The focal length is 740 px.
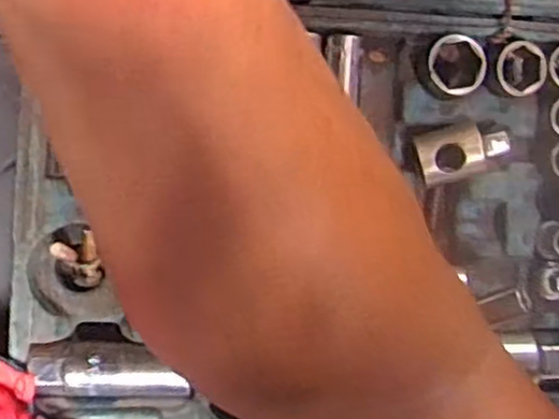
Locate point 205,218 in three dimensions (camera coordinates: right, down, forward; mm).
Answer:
(-16, 2, 161)

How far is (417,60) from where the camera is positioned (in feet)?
1.02

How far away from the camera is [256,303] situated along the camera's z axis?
18.0cm

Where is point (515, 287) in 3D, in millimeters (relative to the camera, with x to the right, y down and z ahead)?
(106, 35, 328)

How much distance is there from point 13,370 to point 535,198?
0.23m

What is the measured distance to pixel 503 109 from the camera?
31.8cm

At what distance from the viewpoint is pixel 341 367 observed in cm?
20.3

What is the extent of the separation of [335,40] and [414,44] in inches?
1.36

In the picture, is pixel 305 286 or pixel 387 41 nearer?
pixel 305 286

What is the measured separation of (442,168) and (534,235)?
57 mm

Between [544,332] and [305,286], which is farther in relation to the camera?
[544,332]

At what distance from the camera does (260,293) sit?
0.585 ft

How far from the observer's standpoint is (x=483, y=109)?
1.032ft

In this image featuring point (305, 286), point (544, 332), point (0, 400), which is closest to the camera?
point (305, 286)

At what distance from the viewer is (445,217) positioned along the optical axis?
1.087 feet

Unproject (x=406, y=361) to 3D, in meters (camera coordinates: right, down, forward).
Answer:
(0.038, 0.045, 0.220)

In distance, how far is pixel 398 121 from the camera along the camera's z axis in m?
0.32

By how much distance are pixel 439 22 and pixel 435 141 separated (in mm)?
51

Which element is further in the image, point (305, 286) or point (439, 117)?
point (439, 117)

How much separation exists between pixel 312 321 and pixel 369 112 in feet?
0.51

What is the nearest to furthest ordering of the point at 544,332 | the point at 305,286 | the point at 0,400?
the point at 305,286 → the point at 0,400 → the point at 544,332

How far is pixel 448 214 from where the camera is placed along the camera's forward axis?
330mm

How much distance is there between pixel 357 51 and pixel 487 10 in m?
0.06
